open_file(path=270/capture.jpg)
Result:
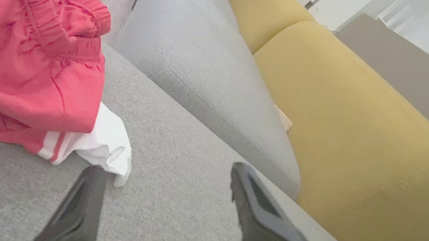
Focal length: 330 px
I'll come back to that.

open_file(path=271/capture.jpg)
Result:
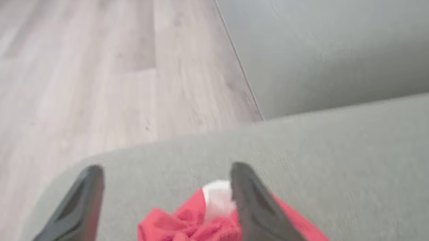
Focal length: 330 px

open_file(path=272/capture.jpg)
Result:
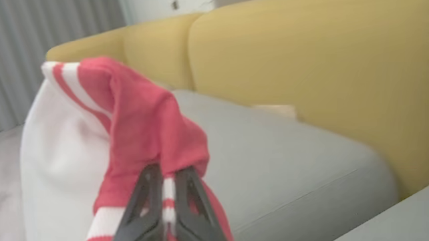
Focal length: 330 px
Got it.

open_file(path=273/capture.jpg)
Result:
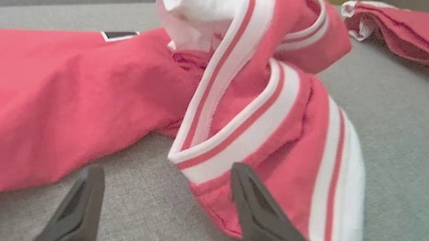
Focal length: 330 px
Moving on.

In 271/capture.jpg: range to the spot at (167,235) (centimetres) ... 18.5
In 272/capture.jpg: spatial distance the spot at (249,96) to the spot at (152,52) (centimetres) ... 99.3
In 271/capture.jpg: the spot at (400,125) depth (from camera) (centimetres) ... 37.2
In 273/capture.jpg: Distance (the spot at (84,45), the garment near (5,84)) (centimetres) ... 6.9
